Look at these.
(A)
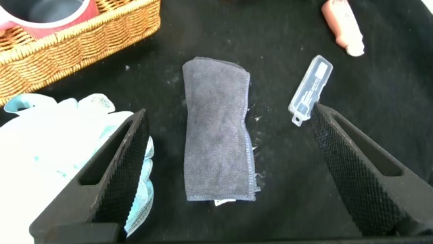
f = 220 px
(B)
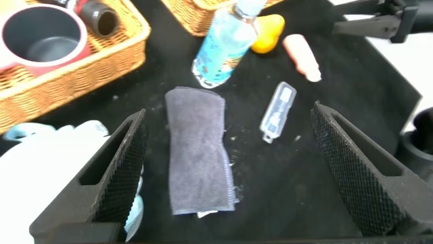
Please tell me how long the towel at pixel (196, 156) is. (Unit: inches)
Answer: 6.9
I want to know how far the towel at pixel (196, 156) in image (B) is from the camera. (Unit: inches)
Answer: 11.9
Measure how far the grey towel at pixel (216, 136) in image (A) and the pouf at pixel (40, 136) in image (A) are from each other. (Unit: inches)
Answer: 6.7
